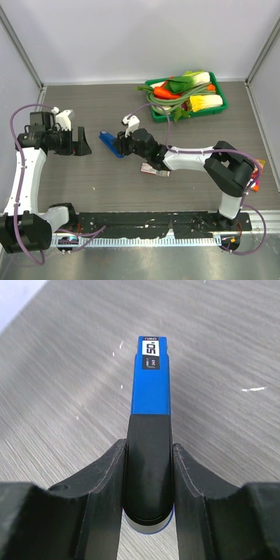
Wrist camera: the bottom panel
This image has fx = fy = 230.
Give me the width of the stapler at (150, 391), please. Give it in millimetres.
Around 26 mm, I'd say.
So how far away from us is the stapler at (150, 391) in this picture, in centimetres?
15.3 cm from the camera.
